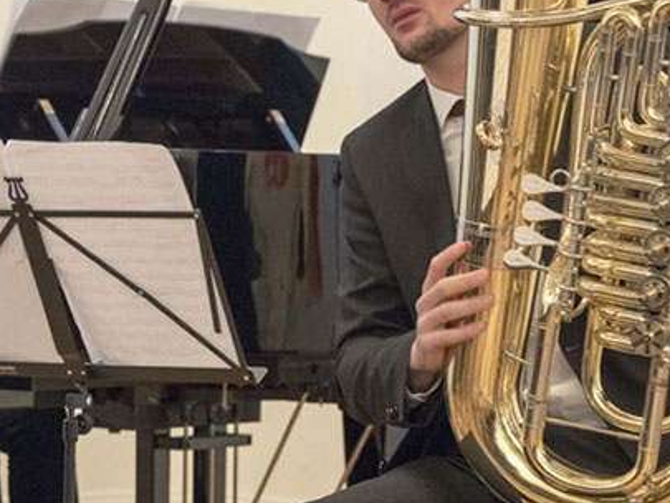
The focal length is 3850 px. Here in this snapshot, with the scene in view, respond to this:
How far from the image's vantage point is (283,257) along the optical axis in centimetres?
644

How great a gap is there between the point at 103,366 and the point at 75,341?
54 millimetres

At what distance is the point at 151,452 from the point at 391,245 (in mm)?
1483

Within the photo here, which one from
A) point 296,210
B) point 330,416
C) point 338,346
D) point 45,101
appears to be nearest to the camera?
point 338,346

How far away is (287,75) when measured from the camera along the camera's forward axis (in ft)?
27.4

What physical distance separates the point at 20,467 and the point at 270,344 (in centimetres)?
148

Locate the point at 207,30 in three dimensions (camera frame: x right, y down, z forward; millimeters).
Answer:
(-266, -462, 8057)

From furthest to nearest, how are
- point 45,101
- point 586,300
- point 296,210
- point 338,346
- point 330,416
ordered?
point 330,416, point 45,101, point 296,210, point 338,346, point 586,300

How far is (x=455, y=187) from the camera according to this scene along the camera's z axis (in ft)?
15.6

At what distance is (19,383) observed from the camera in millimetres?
6198

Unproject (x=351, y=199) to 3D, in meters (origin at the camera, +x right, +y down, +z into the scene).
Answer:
(0.02, -0.07, 5.02)

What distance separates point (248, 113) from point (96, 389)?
204 cm

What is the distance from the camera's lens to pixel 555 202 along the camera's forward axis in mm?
4346

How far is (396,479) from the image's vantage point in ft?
15.2

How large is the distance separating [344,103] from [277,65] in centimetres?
448

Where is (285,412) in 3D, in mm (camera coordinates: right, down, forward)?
(-170, 550, 13170)

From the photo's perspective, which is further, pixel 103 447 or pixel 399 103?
pixel 103 447

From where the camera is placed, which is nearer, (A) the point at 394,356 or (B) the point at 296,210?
(A) the point at 394,356

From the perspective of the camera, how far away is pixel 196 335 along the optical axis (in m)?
5.26

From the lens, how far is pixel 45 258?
5.34m

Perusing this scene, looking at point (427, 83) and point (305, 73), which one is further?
point (305, 73)

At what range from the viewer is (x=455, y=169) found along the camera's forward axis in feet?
16.2

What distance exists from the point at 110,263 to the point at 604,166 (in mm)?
1394
